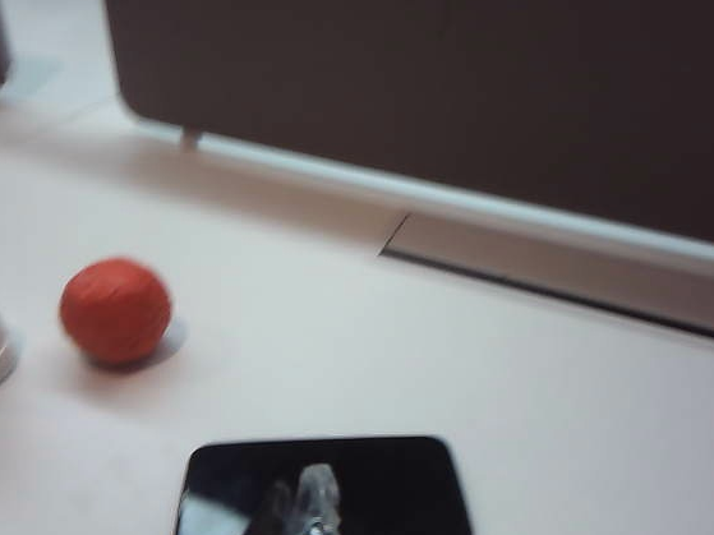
1. Depth ordering question: point column 79, row 50 in front of point column 148, row 271 relative to the camera?
1: No
2: Yes
1
2. If you measured from the camera, how much farther would point column 133, row 21 be than point column 666, row 124?
1: 0.451m
2: 0.150m
3: 0.312m
4: 0.216m
2
3. Tell me the distance from the viewpoint to point column 192, row 493.
1: 0.337m
2: 0.186m
1
4. Point column 538, row 176 closer than 0.4m to the lens?
1: Yes
2: No
2
